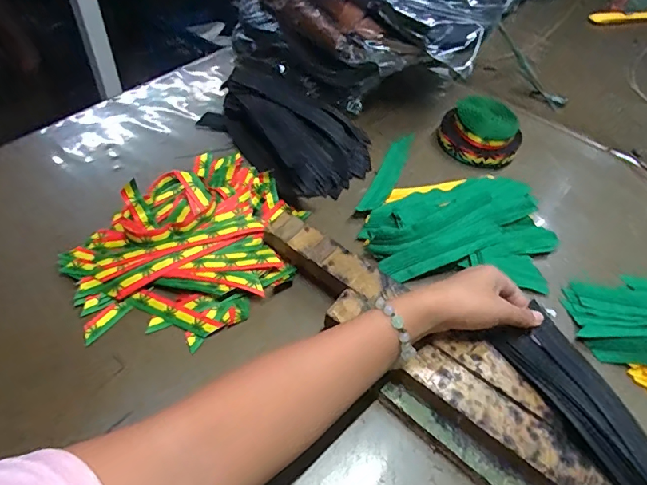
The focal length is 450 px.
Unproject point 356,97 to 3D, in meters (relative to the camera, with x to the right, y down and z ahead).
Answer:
(0.049, -0.214, 0.668)

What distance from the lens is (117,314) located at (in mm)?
449

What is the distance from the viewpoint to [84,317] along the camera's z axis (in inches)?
17.45

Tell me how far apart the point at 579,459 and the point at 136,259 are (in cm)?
43.8

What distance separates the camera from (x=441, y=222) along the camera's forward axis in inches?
20.16

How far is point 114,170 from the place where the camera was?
0.59 metres

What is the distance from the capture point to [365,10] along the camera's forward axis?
606mm

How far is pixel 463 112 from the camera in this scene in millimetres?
641

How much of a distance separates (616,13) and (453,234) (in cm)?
98.4

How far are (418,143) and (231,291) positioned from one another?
0.36 m

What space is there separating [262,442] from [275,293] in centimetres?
20.6

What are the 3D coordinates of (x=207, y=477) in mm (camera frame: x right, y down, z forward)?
(-67, 136, 262)

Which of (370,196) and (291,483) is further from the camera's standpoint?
(370,196)

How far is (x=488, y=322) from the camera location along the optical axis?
15.15 inches

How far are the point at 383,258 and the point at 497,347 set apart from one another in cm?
15.2

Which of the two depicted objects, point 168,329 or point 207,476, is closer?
point 207,476

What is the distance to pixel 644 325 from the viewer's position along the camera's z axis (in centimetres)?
45.4

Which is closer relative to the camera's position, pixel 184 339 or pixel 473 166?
pixel 184 339

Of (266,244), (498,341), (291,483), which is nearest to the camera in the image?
(291,483)

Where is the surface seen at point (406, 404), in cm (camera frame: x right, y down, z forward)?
(7.2, 14.1, 39.3)

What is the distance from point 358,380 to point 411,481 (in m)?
0.11

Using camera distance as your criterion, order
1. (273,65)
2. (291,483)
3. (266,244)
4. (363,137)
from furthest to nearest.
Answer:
(273,65)
(363,137)
(266,244)
(291,483)

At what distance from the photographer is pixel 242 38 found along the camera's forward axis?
2.425 ft
